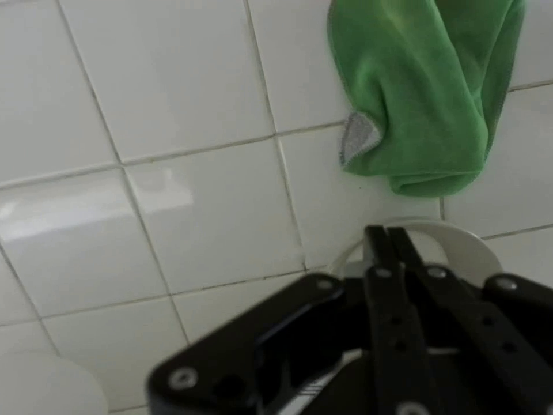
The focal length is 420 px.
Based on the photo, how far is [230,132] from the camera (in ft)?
0.974

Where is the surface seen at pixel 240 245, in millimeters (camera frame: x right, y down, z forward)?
(-27, 29, 332)

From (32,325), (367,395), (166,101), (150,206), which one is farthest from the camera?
(32,325)

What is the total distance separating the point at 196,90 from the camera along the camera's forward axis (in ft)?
0.941

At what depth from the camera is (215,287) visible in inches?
13.72

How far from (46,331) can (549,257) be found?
419mm

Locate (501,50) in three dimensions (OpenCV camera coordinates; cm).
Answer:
(14.2, -10.0, 25.7)

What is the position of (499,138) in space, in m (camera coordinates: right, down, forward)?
(0.159, -0.049, 0.289)

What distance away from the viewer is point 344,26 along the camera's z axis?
0.849 feet

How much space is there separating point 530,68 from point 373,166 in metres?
0.123

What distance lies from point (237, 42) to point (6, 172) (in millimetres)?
189

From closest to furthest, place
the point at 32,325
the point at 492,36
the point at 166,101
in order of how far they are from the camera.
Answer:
1. the point at 492,36
2. the point at 166,101
3. the point at 32,325

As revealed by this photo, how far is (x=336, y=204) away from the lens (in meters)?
0.314

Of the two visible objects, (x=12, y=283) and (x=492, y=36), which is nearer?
(x=492, y=36)

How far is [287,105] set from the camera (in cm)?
28.8

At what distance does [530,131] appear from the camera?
286mm

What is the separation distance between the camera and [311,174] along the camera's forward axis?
1.004 ft

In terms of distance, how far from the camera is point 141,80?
0.940 feet

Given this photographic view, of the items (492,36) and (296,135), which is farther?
(296,135)

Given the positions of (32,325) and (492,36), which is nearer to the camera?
(492,36)

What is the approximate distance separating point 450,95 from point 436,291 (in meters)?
0.172

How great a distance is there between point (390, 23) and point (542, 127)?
13.8 cm

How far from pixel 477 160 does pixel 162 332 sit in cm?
28.4
